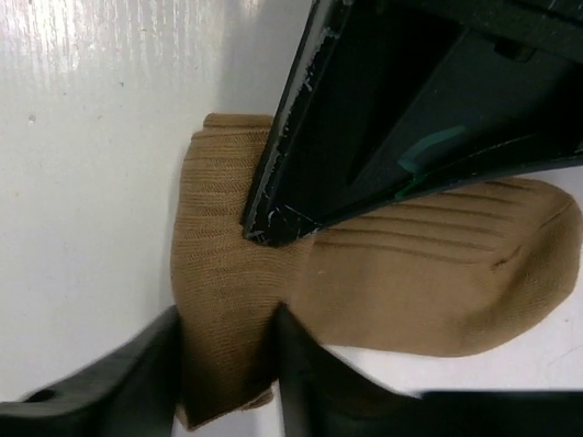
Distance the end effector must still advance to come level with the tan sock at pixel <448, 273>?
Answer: about 0.025 m
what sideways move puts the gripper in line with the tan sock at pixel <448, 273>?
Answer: right by 0.086 m
